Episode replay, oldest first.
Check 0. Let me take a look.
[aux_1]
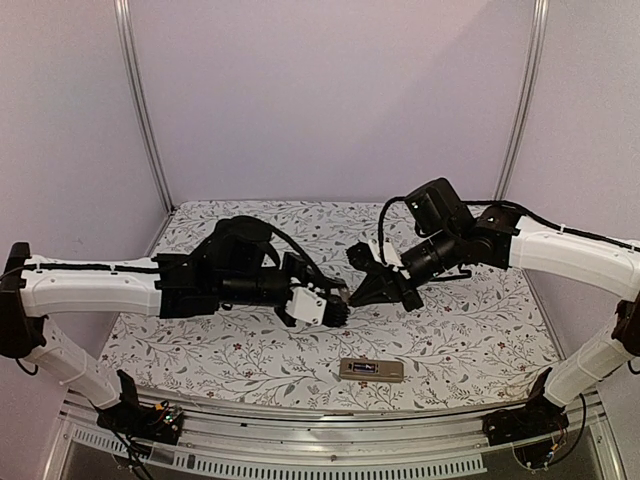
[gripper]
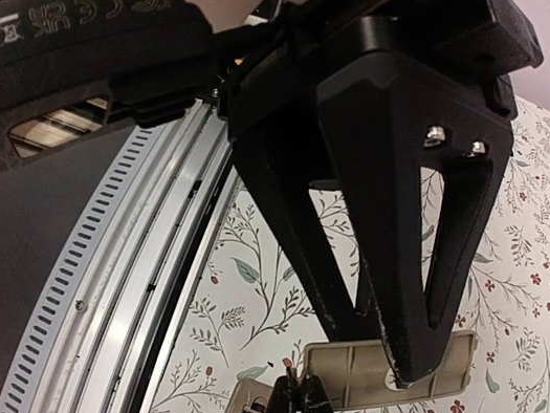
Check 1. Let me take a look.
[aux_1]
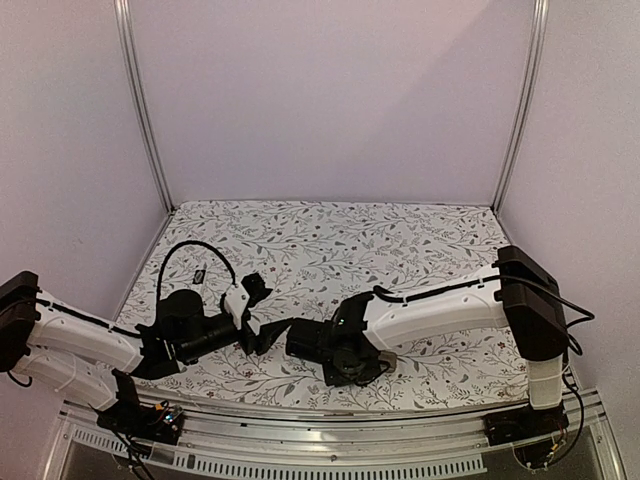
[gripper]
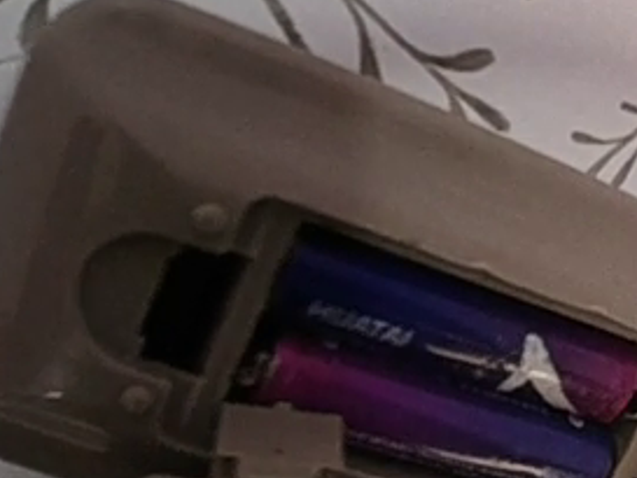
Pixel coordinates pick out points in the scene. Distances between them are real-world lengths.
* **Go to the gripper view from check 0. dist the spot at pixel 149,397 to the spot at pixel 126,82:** 30.2 cm
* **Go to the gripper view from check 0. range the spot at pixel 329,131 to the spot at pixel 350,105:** 0.8 cm
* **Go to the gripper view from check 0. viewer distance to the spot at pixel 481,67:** 8.2 cm
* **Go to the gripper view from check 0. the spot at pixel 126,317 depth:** 30.8 cm
